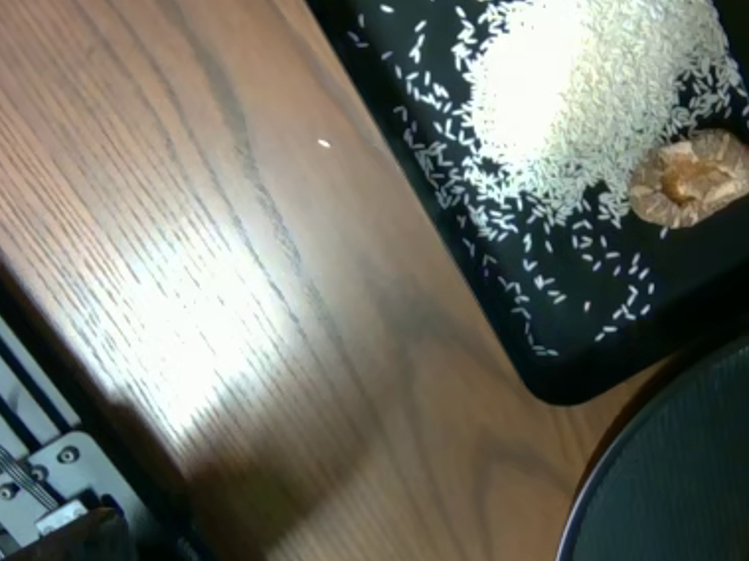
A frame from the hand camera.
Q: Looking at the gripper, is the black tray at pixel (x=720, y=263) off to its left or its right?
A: right
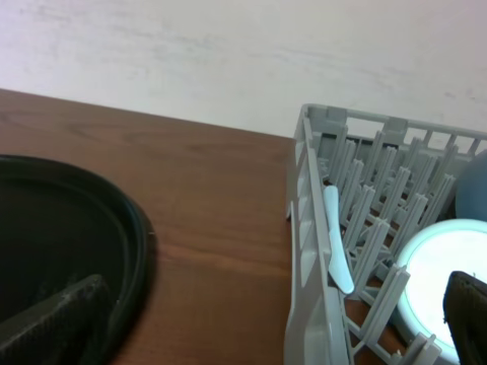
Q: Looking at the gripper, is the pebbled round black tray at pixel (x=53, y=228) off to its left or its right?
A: left
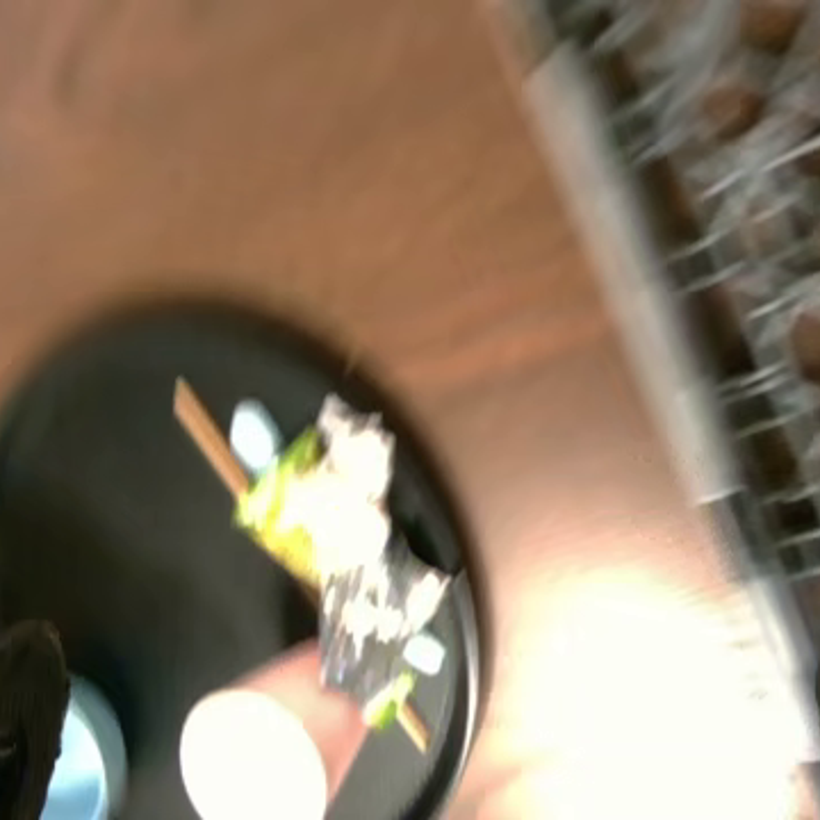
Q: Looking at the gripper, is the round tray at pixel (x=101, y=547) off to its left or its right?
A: left
